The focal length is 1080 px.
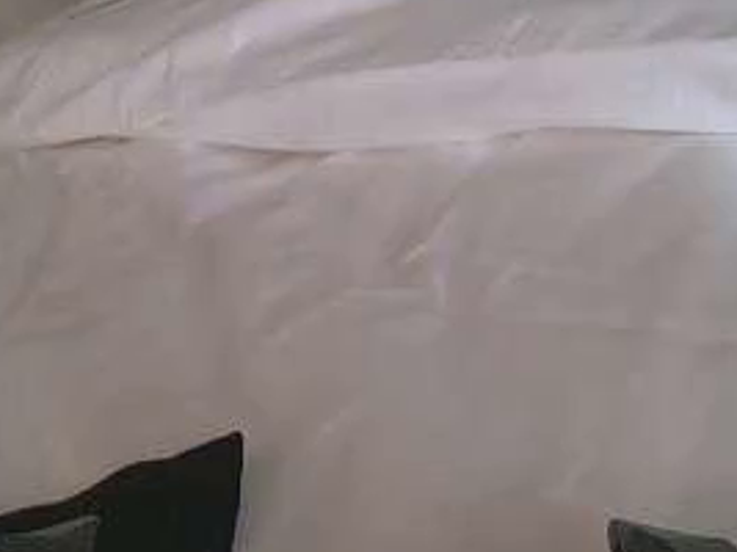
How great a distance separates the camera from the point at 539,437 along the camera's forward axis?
10.32 inches

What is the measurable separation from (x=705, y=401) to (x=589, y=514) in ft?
0.122

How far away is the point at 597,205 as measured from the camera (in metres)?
0.338

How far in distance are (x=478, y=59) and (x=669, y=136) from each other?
87 millimetres

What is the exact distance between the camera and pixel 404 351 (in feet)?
1.068

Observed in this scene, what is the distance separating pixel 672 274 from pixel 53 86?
0.761m

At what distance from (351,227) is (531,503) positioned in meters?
0.204

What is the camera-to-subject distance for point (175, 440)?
326mm

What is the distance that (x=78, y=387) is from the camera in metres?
0.378

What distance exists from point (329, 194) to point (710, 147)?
0.191 metres

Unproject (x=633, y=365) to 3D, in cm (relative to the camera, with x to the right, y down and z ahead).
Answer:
(6.4, 2.2, 26.6)

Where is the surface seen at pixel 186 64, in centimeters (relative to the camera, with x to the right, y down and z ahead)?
(-11.3, -13.0, 66.5)

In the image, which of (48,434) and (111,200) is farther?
(111,200)

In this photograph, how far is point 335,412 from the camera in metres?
0.312

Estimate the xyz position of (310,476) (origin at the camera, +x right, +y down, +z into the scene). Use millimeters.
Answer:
(-16, 54, 289)

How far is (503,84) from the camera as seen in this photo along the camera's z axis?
402mm

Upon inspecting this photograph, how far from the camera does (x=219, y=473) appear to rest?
0.294 meters

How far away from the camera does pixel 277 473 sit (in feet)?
0.971

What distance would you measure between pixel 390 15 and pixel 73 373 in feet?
0.769
